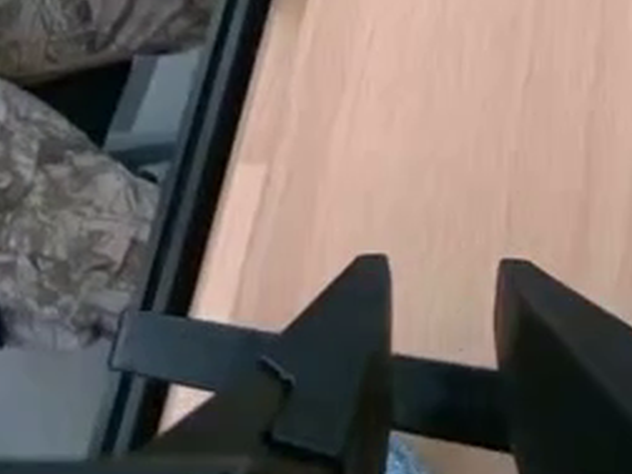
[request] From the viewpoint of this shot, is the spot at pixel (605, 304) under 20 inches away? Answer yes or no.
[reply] yes
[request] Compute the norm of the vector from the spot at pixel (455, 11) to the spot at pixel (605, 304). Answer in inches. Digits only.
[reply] 5.3
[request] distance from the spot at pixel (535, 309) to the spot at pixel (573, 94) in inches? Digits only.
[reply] 9.1
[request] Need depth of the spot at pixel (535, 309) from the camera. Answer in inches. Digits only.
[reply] 3.5
